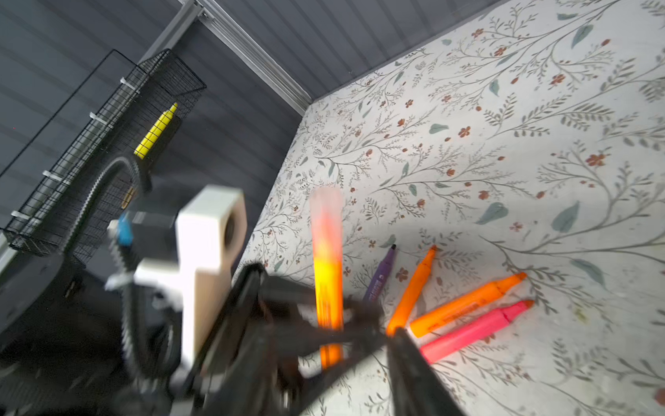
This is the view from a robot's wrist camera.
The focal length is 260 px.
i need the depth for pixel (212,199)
Approx. 134 millimetres
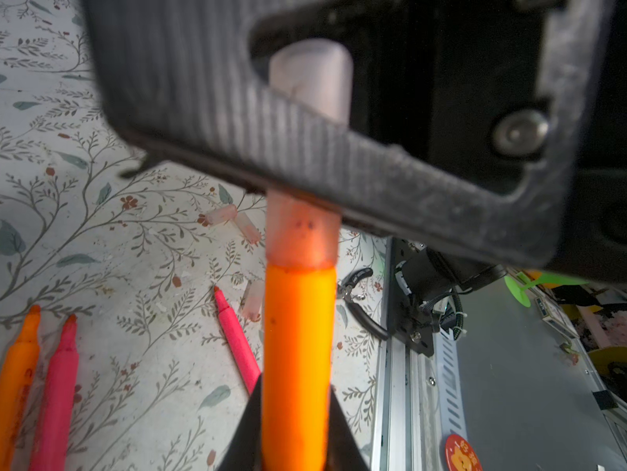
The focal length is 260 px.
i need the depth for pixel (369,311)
Approx. 354 millimetres
